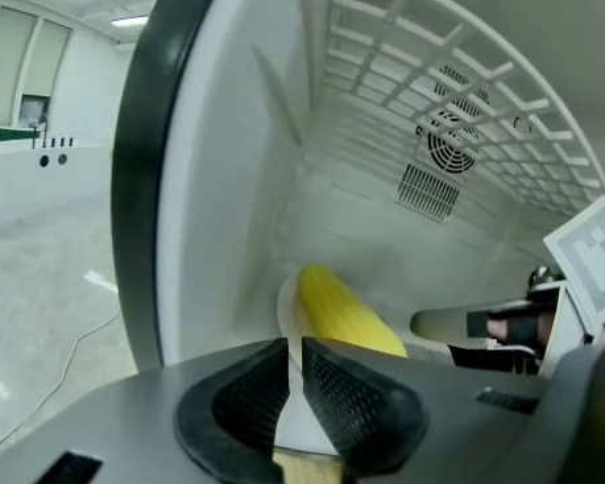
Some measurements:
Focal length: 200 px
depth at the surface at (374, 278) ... 28 centimetres
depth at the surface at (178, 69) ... 3 centimetres
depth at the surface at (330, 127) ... 22 centimetres
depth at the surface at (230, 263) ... 10 centimetres
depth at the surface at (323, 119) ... 21 centimetres
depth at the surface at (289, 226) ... 26 centimetres
